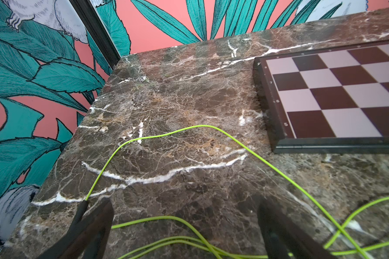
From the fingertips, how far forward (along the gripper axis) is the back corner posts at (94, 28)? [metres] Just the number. 0.362
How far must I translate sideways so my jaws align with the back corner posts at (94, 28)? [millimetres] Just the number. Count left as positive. 223
